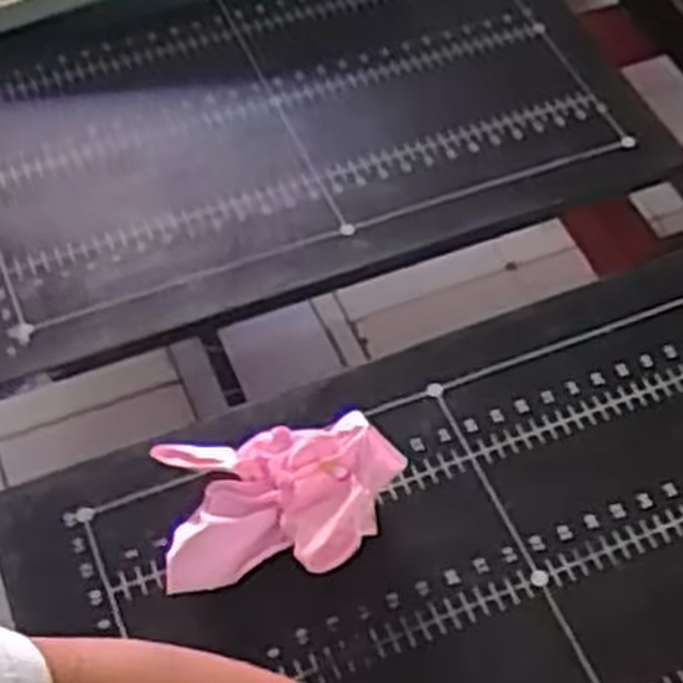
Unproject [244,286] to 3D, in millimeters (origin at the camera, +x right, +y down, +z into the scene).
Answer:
(-72, -40, 838)

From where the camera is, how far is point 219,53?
40.65 inches

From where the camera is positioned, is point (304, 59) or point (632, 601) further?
point (304, 59)

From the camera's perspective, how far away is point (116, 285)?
85.2cm

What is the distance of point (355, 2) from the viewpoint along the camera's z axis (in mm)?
1067

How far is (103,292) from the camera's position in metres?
0.849

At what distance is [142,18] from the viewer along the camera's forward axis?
103.3cm

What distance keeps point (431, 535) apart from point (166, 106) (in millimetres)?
485

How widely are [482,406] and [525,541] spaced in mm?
108

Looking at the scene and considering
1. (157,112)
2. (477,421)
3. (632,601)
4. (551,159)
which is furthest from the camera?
(157,112)

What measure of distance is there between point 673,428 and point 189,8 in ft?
1.930

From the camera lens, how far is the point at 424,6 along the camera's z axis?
1059 mm

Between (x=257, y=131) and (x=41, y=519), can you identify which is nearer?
(x=41, y=519)

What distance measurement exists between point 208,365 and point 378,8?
78.5 cm

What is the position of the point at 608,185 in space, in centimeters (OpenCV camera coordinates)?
(20.8, -12.1, 85.9)

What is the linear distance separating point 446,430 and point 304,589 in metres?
0.153

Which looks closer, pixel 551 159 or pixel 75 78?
pixel 551 159

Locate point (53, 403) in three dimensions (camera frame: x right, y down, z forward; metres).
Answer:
(-0.440, 0.098, 1.730)

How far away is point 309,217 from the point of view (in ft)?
2.883

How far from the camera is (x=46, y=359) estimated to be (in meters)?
0.804

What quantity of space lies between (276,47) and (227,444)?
1.531 ft

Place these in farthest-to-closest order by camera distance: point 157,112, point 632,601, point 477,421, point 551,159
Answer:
point 157,112
point 551,159
point 477,421
point 632,601

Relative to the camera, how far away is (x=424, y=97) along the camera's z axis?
94.9 cm
